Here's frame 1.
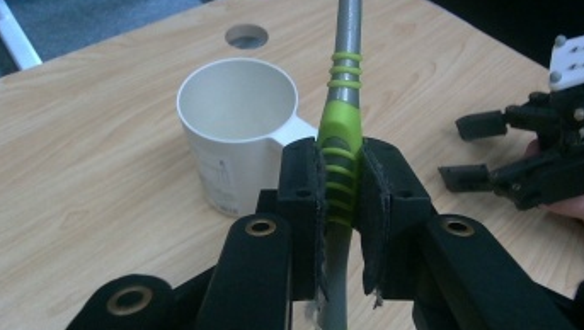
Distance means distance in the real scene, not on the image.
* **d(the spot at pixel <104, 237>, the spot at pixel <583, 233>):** 382 millimeters
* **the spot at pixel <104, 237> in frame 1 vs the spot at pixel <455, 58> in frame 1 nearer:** the spot at pixel <104, 237> in frame 1
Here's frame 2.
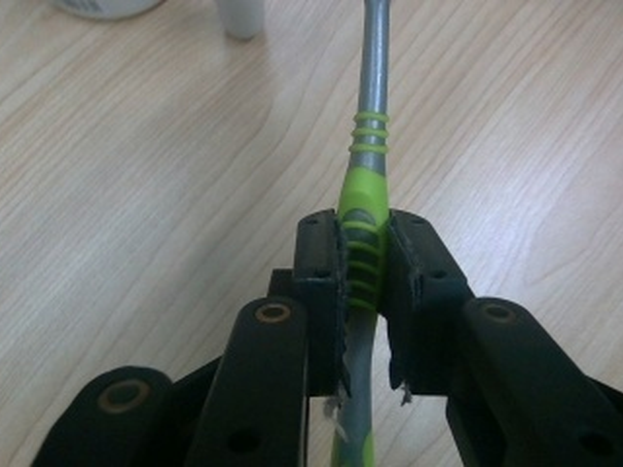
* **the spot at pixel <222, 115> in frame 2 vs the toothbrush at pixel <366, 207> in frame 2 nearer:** the toothbrush at pixel <366, 207> in frame 2
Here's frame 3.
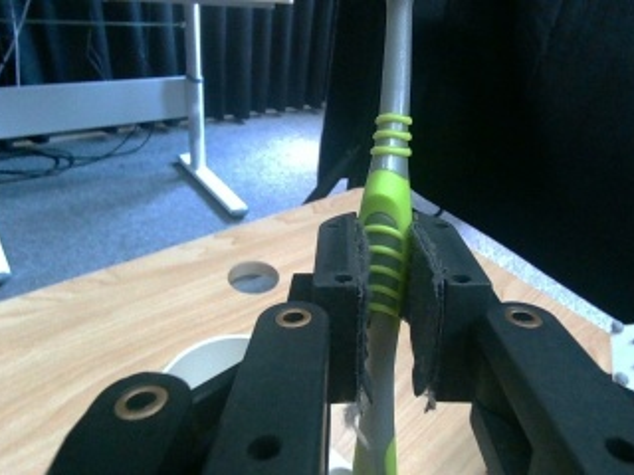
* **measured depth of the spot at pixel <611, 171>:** 1012 millimeters
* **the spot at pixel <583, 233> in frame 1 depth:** 300 millimeters
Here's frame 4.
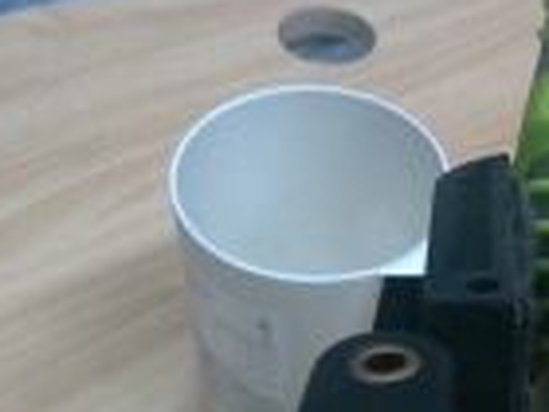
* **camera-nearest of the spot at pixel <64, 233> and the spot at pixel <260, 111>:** the spot at pixel <260, 111>
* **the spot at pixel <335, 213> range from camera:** 288 millimeters
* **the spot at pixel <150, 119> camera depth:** 398 millimeters
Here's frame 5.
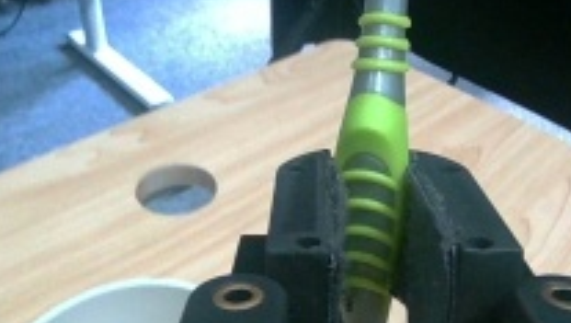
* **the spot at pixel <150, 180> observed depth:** 393 millimeters
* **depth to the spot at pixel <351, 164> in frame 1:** 99 millimeters
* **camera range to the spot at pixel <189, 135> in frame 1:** 223 millimeters
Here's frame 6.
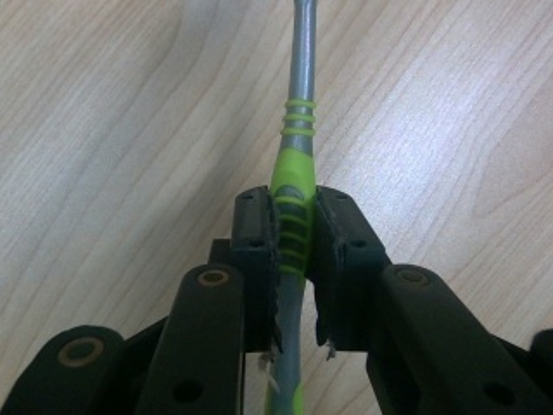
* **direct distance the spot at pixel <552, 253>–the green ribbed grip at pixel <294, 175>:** 116 millimeters
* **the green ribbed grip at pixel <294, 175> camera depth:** 98 millimeters
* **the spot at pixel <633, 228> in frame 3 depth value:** 1008 millimeters
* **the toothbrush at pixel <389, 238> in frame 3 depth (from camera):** 98 millimeters
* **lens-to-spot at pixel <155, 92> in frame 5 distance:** 1594 millimeters
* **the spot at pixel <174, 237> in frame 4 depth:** 351 millimeters
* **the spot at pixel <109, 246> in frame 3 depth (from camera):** 1415 millimeters
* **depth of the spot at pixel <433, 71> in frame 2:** 181 millimeters
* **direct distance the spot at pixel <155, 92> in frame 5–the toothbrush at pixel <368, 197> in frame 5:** 1547 millimeters
